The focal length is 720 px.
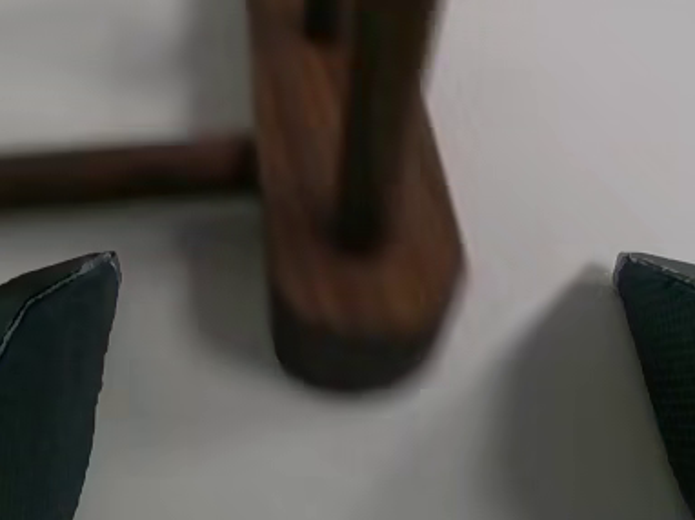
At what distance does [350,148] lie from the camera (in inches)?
3.15

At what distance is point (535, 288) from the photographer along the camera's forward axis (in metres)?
0.113

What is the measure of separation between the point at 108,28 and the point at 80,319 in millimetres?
76

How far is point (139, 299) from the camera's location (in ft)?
0.347

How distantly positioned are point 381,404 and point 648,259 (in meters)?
0.040

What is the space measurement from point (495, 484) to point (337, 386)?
0.024 m

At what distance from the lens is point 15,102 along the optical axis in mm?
122

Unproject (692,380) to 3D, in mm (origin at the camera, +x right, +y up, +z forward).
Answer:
(40, -14, 86)

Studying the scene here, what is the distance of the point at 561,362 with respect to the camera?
10.7cm

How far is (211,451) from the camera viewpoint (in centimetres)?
9.6

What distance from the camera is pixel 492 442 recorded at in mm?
100

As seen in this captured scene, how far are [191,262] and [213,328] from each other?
0.46 inches

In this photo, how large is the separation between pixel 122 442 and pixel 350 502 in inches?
1.22

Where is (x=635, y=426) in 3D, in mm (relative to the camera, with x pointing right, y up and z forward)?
(40, -23, 102)

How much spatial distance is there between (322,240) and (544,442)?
4.1 cm

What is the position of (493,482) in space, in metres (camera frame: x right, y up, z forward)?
(0.019, -0.029, 0.097)

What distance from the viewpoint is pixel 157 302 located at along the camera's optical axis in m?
0.106

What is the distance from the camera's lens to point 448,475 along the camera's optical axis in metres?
0.097
